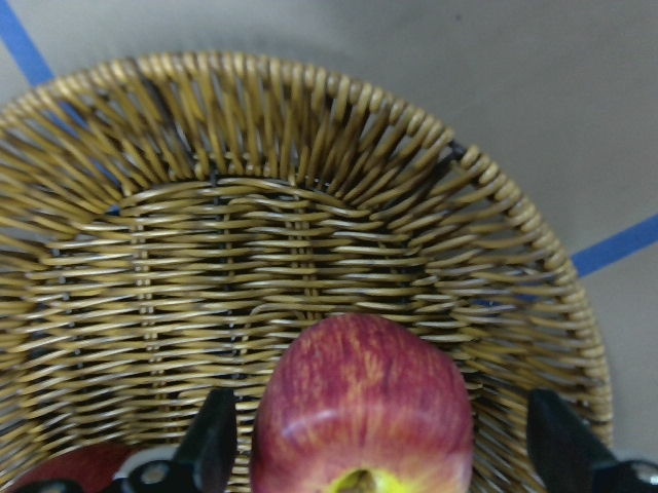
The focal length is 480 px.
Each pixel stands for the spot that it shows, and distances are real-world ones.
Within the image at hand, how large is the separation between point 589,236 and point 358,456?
12.9 centimetres

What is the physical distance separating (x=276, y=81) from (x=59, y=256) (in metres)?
0.122

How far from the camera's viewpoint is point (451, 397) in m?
0.148

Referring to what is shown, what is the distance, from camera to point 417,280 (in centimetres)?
19.6

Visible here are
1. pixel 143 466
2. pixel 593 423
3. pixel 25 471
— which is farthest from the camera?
pixel 25 471

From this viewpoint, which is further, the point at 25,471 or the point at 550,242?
the point at 25,471

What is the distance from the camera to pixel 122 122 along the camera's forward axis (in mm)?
162

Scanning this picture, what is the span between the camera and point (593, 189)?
18.9 centimetres

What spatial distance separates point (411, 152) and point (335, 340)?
0.217 ft

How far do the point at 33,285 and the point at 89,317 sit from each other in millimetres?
26

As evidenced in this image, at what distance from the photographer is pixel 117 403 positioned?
0.213 meters

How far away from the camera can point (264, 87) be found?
14.8cm

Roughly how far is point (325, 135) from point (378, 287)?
6.8 cm

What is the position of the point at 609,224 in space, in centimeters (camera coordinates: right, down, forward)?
(10.9, -0.9, 19.3)

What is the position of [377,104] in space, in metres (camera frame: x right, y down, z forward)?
(0.012, -0.043, 0.144)

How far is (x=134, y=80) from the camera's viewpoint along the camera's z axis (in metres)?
0.144

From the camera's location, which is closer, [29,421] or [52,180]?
[52,180]

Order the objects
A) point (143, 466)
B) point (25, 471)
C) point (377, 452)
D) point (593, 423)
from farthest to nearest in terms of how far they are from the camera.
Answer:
point (25, 471) → point (593, 423) → point (377, 452) → point (143, 466)

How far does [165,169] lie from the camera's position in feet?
0.605

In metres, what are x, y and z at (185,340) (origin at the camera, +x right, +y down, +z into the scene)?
(-0.065, 0.040, 0.206)

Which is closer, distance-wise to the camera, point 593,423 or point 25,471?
point 593,423

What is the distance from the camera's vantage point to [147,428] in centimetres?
21.4

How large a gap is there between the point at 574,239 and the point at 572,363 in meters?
0.054
